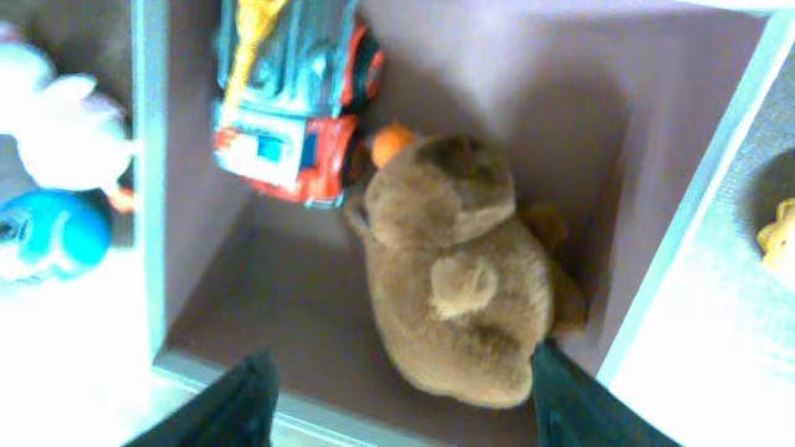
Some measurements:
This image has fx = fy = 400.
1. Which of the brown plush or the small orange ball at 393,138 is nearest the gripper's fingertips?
The brown plush.
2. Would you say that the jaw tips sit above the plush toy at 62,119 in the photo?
No.
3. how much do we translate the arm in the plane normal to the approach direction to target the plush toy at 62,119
18.5 cm left; 3.1 cm up.
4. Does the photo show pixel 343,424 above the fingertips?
No.
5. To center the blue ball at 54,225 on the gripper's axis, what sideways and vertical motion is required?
20.4 cm left; 3.0 cm down.
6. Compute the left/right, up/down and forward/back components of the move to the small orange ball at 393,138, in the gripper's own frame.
0.1 cm left; 2.7 cm up; 12.1 cm forward.
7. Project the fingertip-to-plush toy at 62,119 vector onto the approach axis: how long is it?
15.2 cm.
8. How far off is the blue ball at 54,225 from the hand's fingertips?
25.1 cm.
